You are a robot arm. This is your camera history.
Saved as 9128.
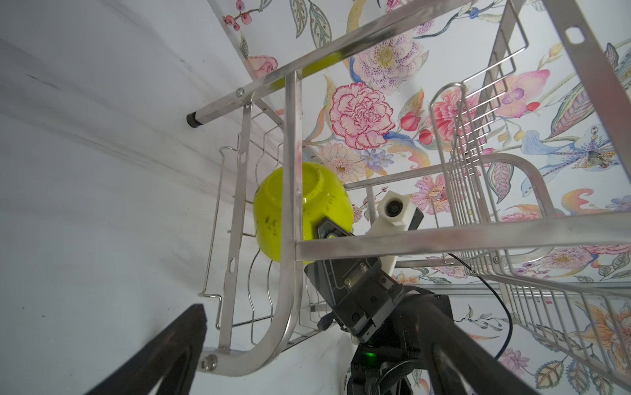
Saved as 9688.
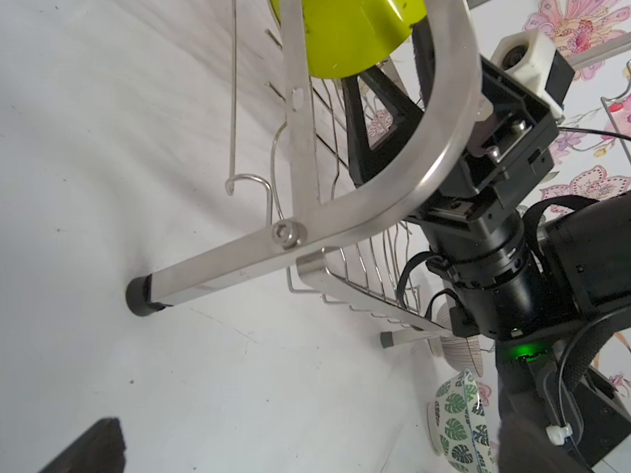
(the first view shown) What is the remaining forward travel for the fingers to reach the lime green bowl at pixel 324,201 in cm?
11.8
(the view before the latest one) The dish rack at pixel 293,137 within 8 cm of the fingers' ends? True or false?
false
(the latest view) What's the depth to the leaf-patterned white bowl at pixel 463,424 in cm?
44.5
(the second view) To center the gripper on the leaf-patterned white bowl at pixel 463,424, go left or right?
right
